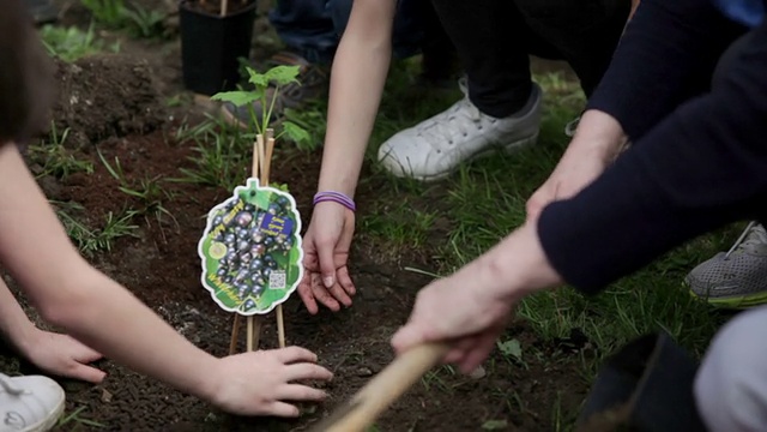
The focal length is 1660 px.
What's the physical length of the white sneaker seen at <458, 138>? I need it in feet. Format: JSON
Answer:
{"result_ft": 0.9}
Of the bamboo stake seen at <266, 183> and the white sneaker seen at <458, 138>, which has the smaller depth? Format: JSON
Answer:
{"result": "bamboo stake"}
